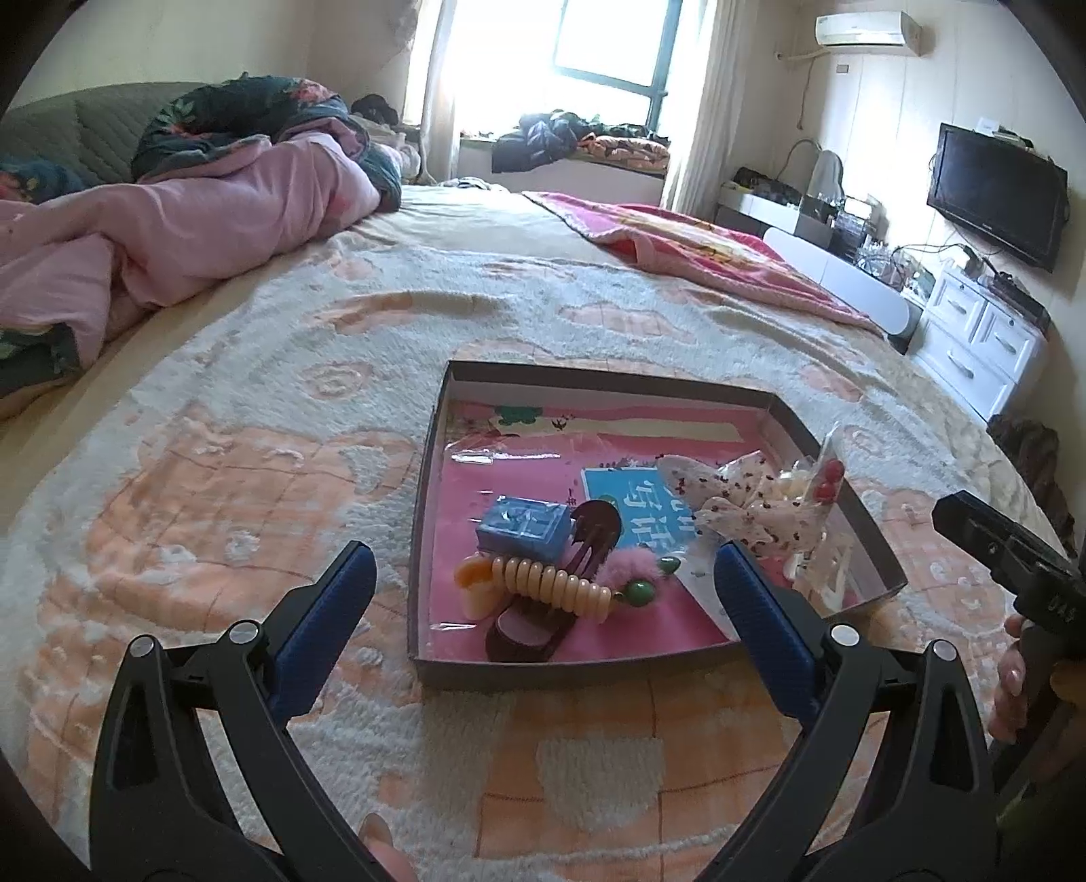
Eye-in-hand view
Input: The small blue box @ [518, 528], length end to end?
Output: 5 cm
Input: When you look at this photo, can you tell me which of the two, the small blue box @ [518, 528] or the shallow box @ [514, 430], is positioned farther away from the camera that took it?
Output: The shallow box
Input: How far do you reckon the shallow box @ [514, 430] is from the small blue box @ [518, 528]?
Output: 12 cm
